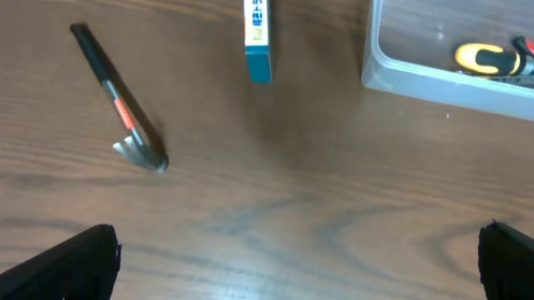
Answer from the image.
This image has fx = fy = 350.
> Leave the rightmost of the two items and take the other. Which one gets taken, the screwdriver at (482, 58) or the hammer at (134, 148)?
The hammer
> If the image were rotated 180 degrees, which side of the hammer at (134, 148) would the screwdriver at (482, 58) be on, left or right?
Left
